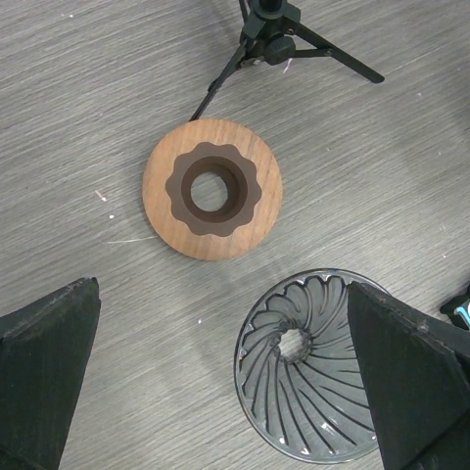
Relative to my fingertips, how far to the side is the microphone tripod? 0.026 m right.
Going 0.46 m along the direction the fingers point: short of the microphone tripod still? No.
